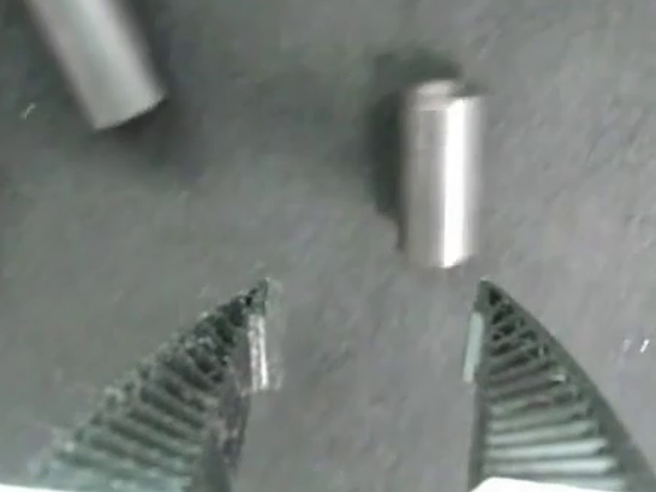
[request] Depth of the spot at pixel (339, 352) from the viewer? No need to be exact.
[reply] roughly 7 inches
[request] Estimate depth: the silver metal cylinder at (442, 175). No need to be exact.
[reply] roughly 5 inches
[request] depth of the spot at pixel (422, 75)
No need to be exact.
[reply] roughly 6 inches
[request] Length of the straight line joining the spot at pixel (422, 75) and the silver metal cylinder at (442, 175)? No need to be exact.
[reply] roughly 1 inch
